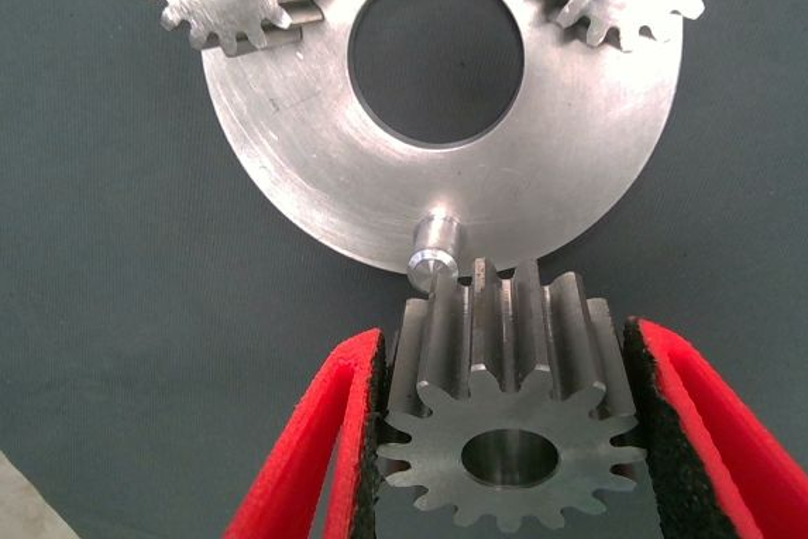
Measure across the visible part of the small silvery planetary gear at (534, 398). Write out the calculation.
Real size: about 3.6 cm
Edges: (393, 376), (634, 415)
Size in pixels = sqrt((634 - 393)^2 + (415 - 376)^2) = 244 px
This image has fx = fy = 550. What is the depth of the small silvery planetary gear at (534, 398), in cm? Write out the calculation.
Distance = focal length * real size / size in pixels = 550 * 3.6 / 244 = 8.1 cm
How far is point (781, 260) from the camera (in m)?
0.173
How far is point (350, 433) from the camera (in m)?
0.071
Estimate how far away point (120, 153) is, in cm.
17.5
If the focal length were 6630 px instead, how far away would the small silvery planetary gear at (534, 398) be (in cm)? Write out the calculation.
Distance = focal length * real size / size in pixels = 6630 * 3.6 / 244 = 97.8 cm
